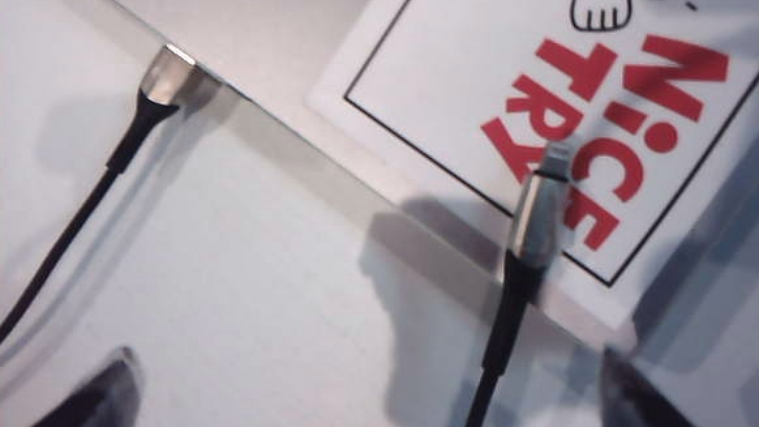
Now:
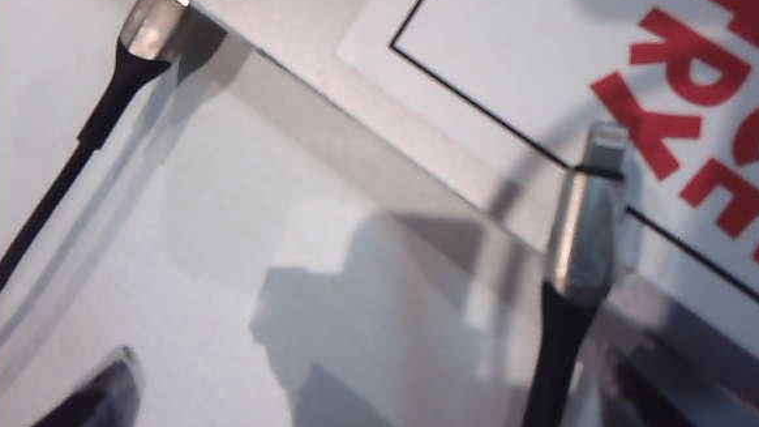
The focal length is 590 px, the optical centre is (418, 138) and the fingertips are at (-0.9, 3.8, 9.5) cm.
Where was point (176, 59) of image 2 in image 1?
[183, 103]
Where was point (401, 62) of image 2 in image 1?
[351, 108]
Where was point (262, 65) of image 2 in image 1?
[250, 109]
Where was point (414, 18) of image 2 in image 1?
[360, 78]
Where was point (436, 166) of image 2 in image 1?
[377, 184]
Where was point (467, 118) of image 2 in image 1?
[398, 148]
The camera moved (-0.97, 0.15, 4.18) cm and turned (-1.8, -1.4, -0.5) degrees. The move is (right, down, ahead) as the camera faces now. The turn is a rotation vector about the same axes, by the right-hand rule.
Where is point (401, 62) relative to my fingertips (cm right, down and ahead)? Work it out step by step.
Same point in image 1: (351, 108)
Lens distortion: small
Without the rotation = (351, 108) rotated by (1.8, 1.4, 0.5) degrees = (366, 89)
Shift in x = 366 - 401 = -35 px
Pixels from centre = 366 - 418 = -52 px
Depth = (focal length * move right - pixels from centre * move ahead) / shift = (590 * (-0.97) - (-52) * 4.18) / (-35) = (-572.3 - (-217.36)) / (-35) = -354.94 / (-35) = 10.1 cm
Right of the camera = (x - centre x) * depth / focal length = (401 - 418) * 10.1 / 590 = -0.3 cm
Down from the camera = (y - centre y) * depth / focal length = (62 - 138) * 10.1 / 590 = -1.3 cm
Offset = (right, down, depth) - fingertips = (-0.3, -1.3, 10.1) - (-0.9, 3.8, 9.5) = (0.6, -5.1, 0.6) cm
Between the fingers? no
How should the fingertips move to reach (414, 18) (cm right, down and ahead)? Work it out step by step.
Same point in image 1: (360, 78)
Lens distortion: small
Without the rotation = (360, 78) rotated by (1.8, 1.4, 0.5) degrees = (375, 59)
Shift in y = 59 - 18 = 41 px
Pixels from centre = 59 - 138 = -79 px
Depth = (focal length * move down - pixels from centre * move ahead) / shift = (590 * 0.15 - (-79) * 4.18) / 41 = (88.5 - (-330.22)) / 41 = 418.72 / 41 = 10.2 cm
Right of the camera = (x - centre x) * depth / focal length = (414 - 418) * 10.2 / 590 = -0.1 cm
Down from the camera = (y - centre y) * depth / focal length = (18 - 138) * 10.2 / 590 = -2.1 cm
Offset = (right, down, depth) - fingertips = (-0.1, -2.1, 10.2) - (-0.9, 3.8, 9.5) = (0.8, -5.9, 0.7) cm
Between the fingers? no
